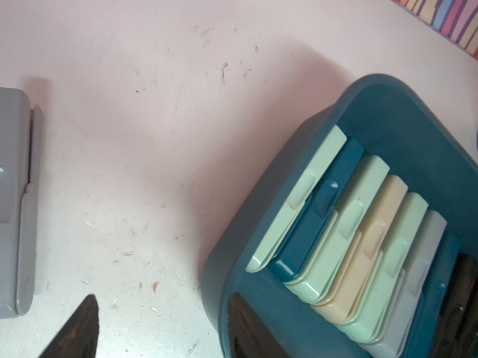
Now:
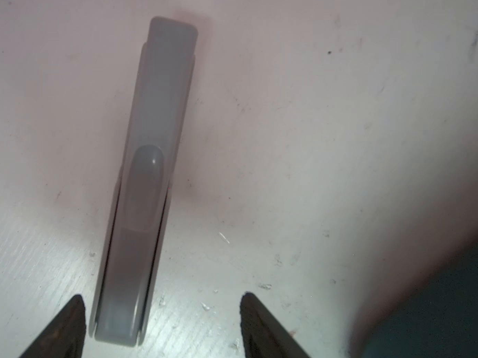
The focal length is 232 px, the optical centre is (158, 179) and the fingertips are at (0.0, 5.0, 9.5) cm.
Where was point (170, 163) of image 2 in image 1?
[20, 174]
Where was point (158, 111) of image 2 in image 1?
[4, 142]
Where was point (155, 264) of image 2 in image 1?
[24, 249]
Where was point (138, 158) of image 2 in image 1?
out of view
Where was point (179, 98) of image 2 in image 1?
[18, 132]
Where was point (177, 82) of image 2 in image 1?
[14, 123]
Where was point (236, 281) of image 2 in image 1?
[105, 255]
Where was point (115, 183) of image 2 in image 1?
out of view
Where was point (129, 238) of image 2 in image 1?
out of view
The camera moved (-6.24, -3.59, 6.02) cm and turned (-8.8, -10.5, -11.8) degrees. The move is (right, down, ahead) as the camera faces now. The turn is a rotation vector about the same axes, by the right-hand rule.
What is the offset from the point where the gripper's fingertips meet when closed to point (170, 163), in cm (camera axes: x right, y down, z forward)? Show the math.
Match in image 1: (20, 174)
Lens distortion: small
With the camera's turn undone = (20, 174) rotated by (8.8, 10.5, 11.8) degrees = (77, 118)
Parallax in x = 77 - 170 = -93 px
Pixels from centre = 77 - 158 = -81 px
Depth = (focal length * move right - pixels from centre * move ahead) / parallax = (232 * (-6.24) - (-81) * 6.02) / (-93) = (-1447.68 - (-487.62)) / (-93) = -960.06 / (-93) = 10.3 cm
Right of the camera = (x - centre x) * depth / focal length = (170 - 158) * 10.3 / 232 = 0.5 cm
Down from the camera = (y - centre y) * depth / focal length = (163 - 179) * 10.3 / 232 = -0.7 cm
From the fingertips = (right, down, depth) - fingertips = (0.5, -0.7, 10.3) - (0.0, 5.0, 9.5) = (0.5, -5.7, 0.8) cm
Between the fingers? no
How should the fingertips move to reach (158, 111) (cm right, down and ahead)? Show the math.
Match in image 1: (4, 142)
Lens distortion: small
With the camera's turn undone = (4, 142) rotated by (8.8, 10.5, 11.8) degrees = (67, 84)
Parallax in x = 67 - 158 = -91 px
Pixels from centre = 67 - 158 = -91 px
Depth = (focal length * move right - pixels from centre * move ahead) / parallax = (232 * (-6.24) - (-91) * 6.02) / (-91) = (-1447.68 - (-547.82)) / (-91) = -899.86 / (-91) = 9.9 cm
Right of the camera ≈ 0.0 cm
Down from the camera ≈ -2.7 cm
From the fingertips = (right, down, depth) - fingertips = (0.0, -2.7, 9.9) - (0.0, 5.0, 9.5) = (0.0, -7.7, 0.4) cm
Between the fingers? no
